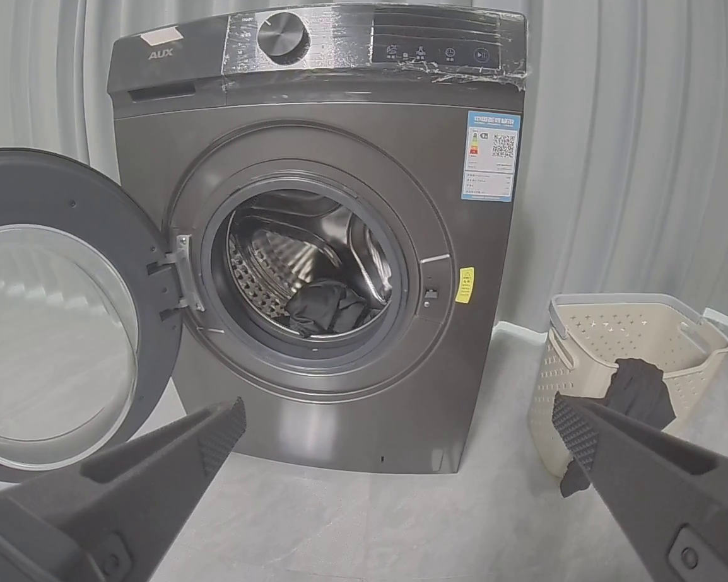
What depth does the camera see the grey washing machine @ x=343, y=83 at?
336 mm
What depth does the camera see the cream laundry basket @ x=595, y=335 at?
700 mm
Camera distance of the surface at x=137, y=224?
397 mm
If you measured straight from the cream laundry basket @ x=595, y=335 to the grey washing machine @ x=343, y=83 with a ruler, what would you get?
790 mm
